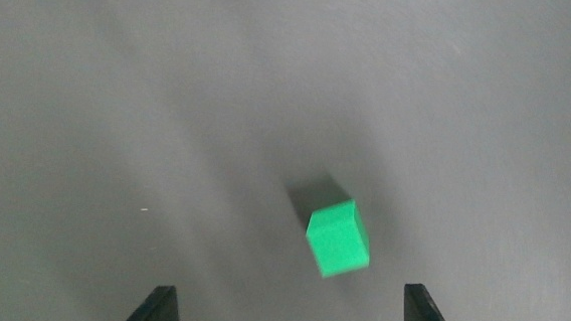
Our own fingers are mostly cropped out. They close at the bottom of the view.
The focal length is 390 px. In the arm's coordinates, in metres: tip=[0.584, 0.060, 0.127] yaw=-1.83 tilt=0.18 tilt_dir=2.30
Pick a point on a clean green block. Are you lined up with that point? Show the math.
Clean green block: pixel (337, 234)
Going straight down, the gripper lands at: (321, 202)
Offset right in the picture ≈ 0.013 m
Offset up in the picture ≈ -0.010 m
Picture right, in the arm's axes = (cos(yaw), sin(yaw)) = (cos(-1.83), sin(-1.83)) = (-0.256, -0.967)
Picture up, in the arm's axes = (-sin(yaw), cos(yaw)) = (0.967, -0.256)
Move = offset right · picture right + offset up · picture up = 0.013 · (-0.256, -0.967) + (-0.010) · (0.967, -0.256) = (-0.013, -0.010) m
New position = tip + move = (0.584, 0.060) + (-0.013, -0.010) = (0.571, 0.050) m
Distance to move = √((-0.013)² + (-0.010)²) = 0.016 m
Lined up (within 0.02 m)? 0.016 < 0.02, so yes
